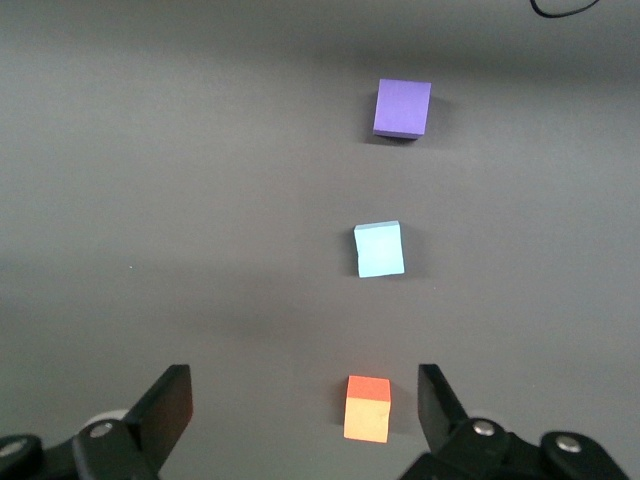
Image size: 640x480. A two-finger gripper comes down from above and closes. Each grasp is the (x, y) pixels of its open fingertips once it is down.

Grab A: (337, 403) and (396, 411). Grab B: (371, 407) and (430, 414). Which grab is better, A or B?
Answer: A

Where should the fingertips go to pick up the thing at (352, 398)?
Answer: [[339, 403], [395, 410]]

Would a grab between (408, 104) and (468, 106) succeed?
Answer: No

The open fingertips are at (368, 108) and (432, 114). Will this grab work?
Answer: Yes

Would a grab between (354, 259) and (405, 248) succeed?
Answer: Yes

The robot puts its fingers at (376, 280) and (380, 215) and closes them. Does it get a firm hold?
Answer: Yes

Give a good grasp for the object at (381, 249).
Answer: [[350, 250], [408, 244]]

